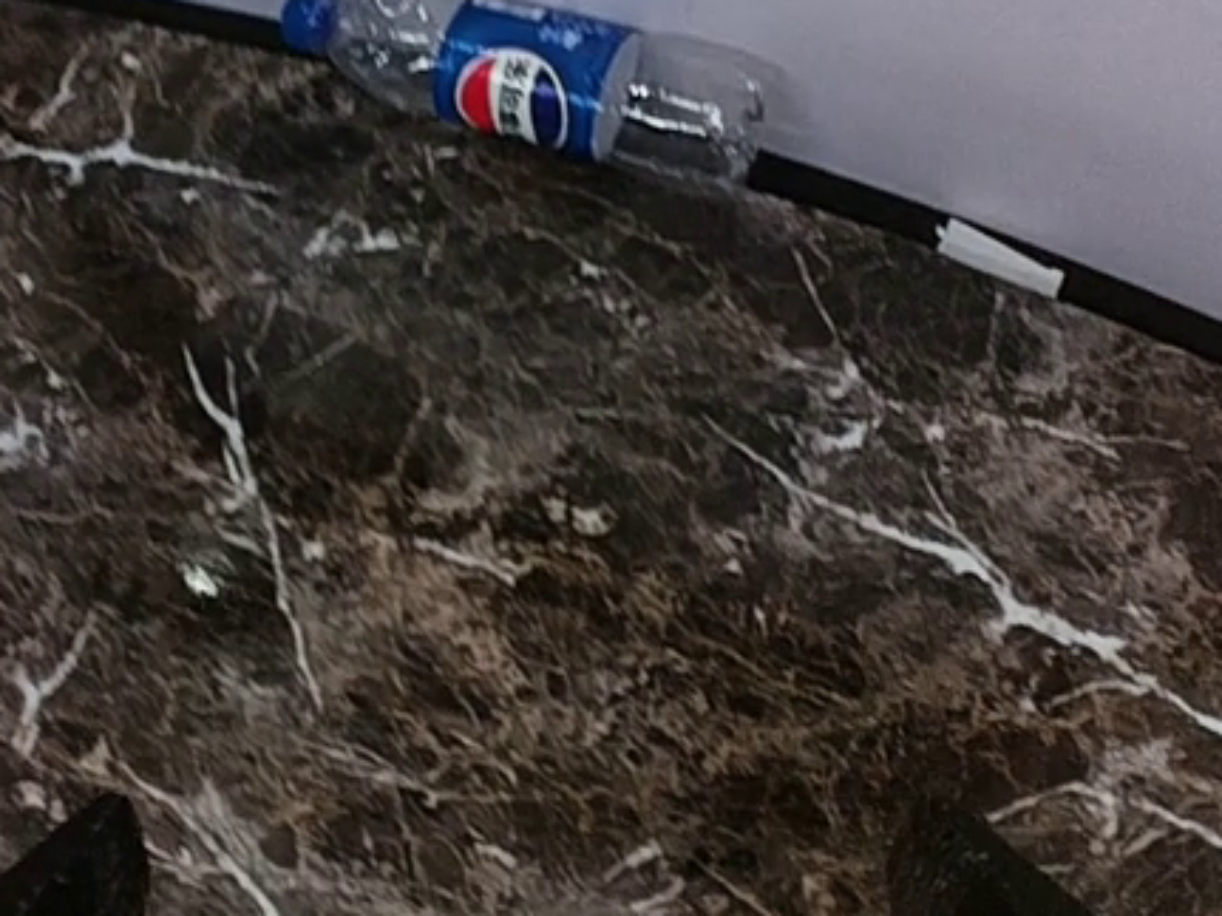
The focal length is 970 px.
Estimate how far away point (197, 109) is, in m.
0.480
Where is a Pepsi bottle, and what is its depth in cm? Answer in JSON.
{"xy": [582, 89], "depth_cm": 39.3}
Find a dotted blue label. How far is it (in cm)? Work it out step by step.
Pixel: (525, 69)
Endpoints: (511, 137), (546, 9)
Size in the image = √((546 − 511)² + (137 − 9)²) = 133 px
Actual size ≈ 6.0 cm
Distance from the camera = focal length × actual size ÷ size in the image = 970 × 6.0 ÷ 133 = 43.8 cm
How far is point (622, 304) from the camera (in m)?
0.408
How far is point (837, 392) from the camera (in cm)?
38.2
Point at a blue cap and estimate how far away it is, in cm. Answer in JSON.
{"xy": [310, 7], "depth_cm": 44.2}
